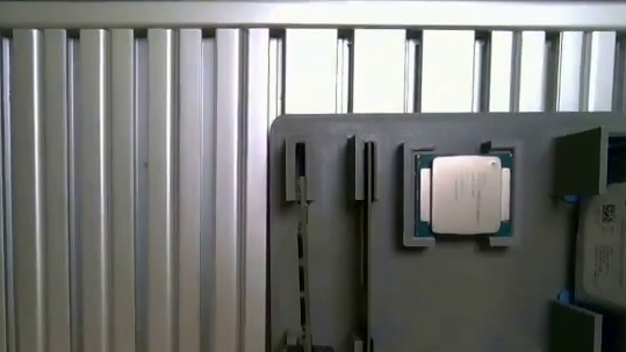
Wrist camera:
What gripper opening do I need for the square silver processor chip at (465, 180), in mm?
39
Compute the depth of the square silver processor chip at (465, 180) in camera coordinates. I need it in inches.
9.7
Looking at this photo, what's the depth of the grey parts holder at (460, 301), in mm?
265
